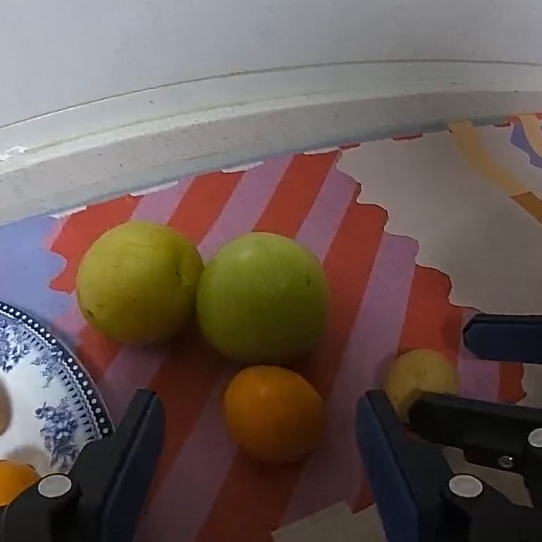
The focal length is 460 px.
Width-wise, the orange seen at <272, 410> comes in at 3.2 cm.
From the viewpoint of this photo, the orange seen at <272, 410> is 13.7 cm away.
